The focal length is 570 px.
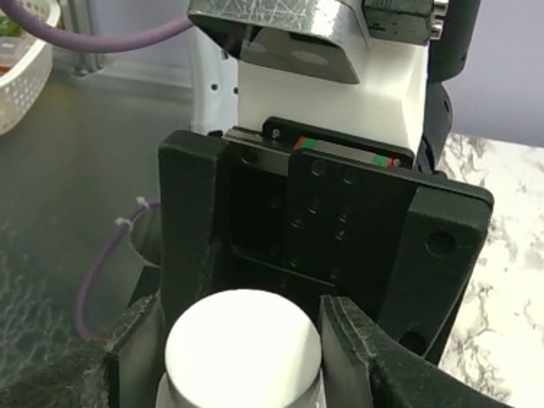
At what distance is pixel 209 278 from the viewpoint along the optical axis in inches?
7.31

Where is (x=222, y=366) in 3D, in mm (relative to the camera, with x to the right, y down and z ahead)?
(-12, 38, 133)

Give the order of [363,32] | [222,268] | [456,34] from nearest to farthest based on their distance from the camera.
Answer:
[363,32], [222,268], [456,34]

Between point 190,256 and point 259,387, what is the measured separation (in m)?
0.066

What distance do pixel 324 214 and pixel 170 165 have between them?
0.169 feet

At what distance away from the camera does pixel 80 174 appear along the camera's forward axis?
2.096 feet

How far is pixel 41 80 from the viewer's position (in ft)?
2.314

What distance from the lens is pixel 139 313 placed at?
12.5 centimetres

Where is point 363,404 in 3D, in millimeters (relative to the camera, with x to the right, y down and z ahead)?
(14, 32, 88)

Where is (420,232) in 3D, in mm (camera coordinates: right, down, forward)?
(41, 8, 157)

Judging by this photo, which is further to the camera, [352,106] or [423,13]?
[352,106]

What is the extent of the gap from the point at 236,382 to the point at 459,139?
2.207ft

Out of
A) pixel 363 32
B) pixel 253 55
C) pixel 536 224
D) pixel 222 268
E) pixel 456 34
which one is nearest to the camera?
pixel 363 32

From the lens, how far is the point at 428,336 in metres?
0.164

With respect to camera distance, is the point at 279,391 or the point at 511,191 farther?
the point at 511,191

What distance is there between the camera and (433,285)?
0.525 feet

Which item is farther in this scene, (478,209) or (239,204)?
(239,204)

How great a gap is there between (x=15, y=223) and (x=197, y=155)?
0.476 metres

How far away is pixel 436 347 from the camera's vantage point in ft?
0.610

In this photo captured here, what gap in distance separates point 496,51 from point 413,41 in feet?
2.035

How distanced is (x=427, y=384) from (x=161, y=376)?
0.252 feet

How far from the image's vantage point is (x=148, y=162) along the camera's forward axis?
66.2cm

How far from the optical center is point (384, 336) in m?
0.111
